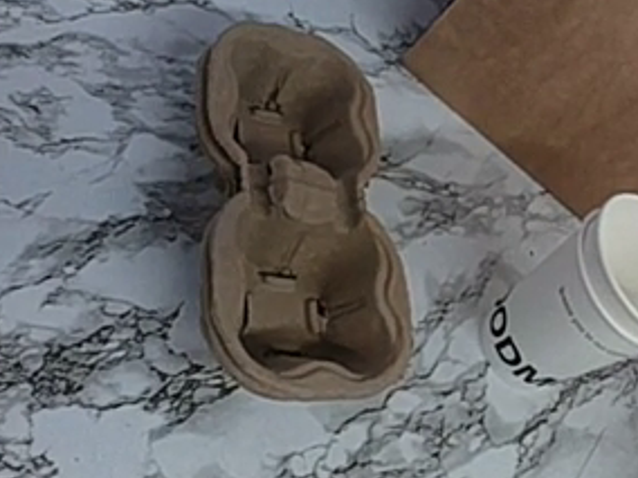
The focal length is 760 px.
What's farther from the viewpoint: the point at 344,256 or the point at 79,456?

the point at 344,256

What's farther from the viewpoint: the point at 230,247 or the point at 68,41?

the point at 68,41

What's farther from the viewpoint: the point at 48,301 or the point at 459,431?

the point at 459,431

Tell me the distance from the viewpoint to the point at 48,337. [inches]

13.9 inches

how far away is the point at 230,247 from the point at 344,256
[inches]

3.0 inches

